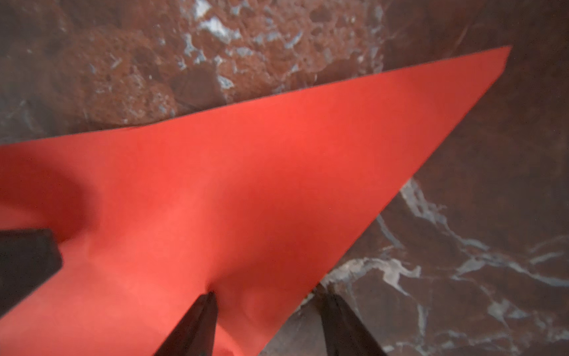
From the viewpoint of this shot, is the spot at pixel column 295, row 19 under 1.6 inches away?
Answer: No.
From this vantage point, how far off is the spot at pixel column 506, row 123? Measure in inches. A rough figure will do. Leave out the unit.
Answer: 3
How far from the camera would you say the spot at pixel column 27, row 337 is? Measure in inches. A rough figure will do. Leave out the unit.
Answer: 4
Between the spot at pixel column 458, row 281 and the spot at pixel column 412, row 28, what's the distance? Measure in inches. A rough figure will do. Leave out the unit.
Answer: 4
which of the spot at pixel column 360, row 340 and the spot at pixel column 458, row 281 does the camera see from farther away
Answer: spot at pixel column 458, row 281
